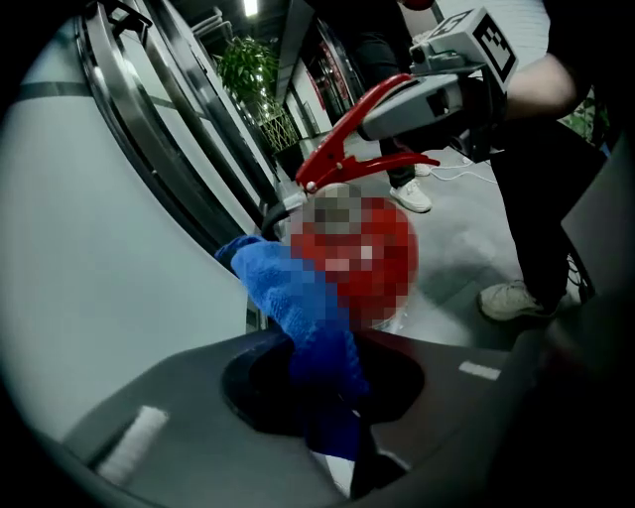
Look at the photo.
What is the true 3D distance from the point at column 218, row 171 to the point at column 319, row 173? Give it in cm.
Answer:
Roughly 45.8 cm
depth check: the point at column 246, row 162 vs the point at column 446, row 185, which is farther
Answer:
The point at column 246, row 162
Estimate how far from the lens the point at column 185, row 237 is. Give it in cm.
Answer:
Roughly 24.4 cm
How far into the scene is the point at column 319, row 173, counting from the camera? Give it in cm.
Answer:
Roughly 9.0 cm
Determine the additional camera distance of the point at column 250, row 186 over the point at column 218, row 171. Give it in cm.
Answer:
Roughly 55.3 cm
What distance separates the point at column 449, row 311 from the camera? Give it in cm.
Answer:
Roughly 34.0 cm
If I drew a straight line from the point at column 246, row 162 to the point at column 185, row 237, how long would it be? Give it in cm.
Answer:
Roughly 93.9 cm
